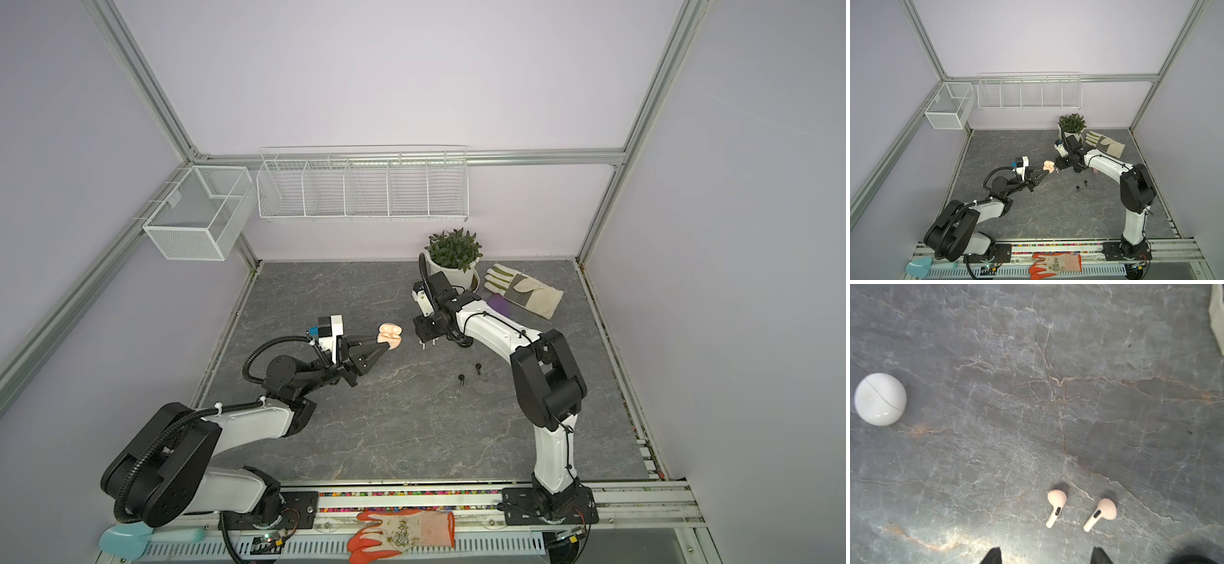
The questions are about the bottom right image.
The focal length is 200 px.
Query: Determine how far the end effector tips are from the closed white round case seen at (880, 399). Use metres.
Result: About 0.209 m straight-line.
